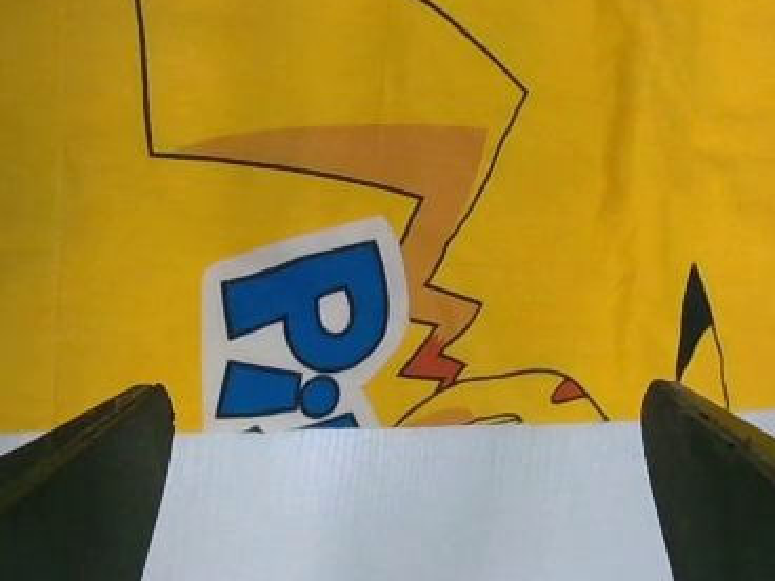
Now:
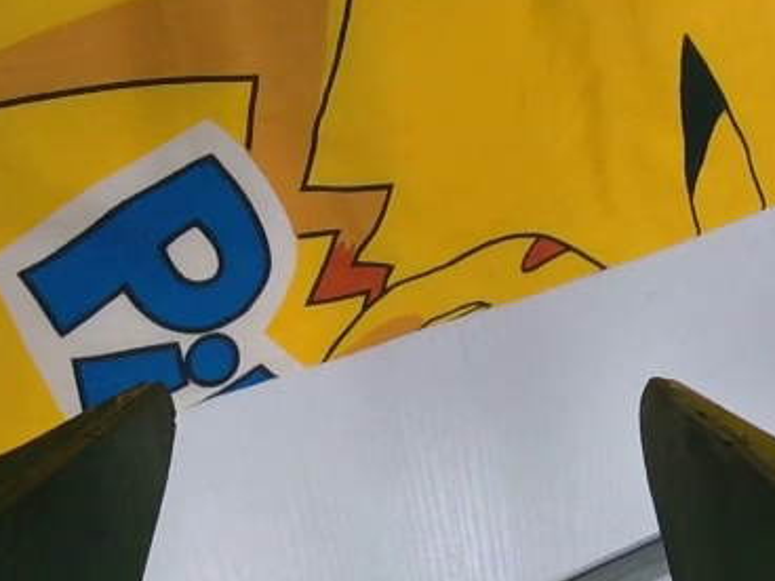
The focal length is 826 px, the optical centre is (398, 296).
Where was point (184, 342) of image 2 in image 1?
[305, 375]
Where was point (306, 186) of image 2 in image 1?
[428, 284]
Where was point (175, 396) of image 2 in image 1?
[285, 417]
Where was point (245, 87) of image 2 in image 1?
[412, 202]
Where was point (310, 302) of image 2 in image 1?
[401, 373]
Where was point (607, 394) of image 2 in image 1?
[588, 530]
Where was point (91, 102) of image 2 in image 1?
[313, 181]
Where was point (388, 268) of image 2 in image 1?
[462, 365]
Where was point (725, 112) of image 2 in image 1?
[711, 327]
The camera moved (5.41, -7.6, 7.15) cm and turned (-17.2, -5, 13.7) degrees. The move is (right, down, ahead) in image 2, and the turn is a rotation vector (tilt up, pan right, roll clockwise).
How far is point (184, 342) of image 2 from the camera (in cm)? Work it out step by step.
In image 1: (305, 375)
Lens distortion: small
With the camera's turn undone = (305, 375) rotated by (17.2, 5, -13.7) degrees = (368, 138)
Shift in y = 138 - 342 = -204 px
Pixels from centre = 138 - 296 = -158 px
Depth = (focal length * move down - pixels from centre * move ahead) / shift = (826 * (-7.6) - (-158) * 7.15) / (-204) = (-6277.6 - (-1129.7)) / (-204) = -5147.9 / (-204) = 25.2 cm
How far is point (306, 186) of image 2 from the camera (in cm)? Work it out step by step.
In image 1: (428, 284)
Lens distortion: small
With the camera's turn undone = (428, 284) rotated by (17.2, 5, -13.7) degrees = (469, 12)
Shift in y = 12 - 186 = -174 px
Pixels from centre = 12 - 296 = -284 px
Depth = (focal length * move down - pixels from centre * move ahead) / shift = (826 * (-7.6) - (-284) * 7.15) / (-174) = (-6277.6 - (-2030.6)) / (-174) = -4247 / (-174) = 24.4 cm
